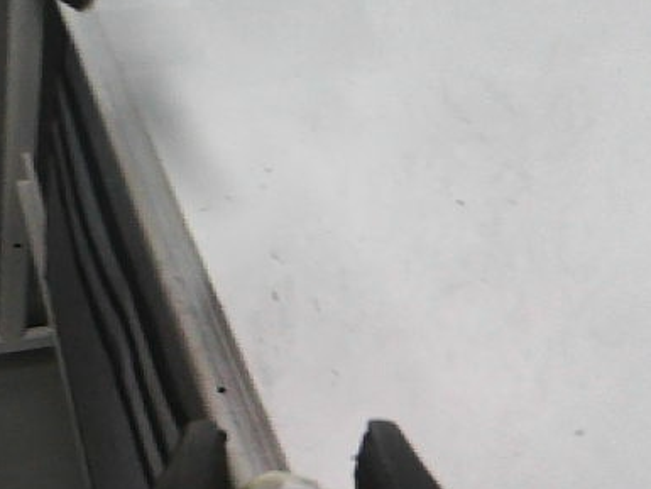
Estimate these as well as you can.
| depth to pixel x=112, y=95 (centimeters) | 40.8 |
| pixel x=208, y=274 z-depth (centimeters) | 32.7 |
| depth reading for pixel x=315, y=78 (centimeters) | 35.3 |
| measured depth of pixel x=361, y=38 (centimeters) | 35.1 |
